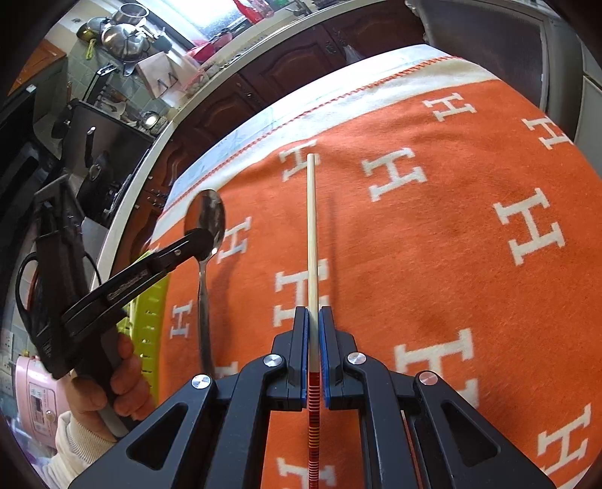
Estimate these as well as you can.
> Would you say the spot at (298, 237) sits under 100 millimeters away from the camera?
no
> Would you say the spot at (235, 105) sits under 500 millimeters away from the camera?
no
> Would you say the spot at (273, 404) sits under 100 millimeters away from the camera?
yes
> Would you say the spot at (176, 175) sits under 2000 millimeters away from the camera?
yes
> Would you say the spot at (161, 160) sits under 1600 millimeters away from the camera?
yes
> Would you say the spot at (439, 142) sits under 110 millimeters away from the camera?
no
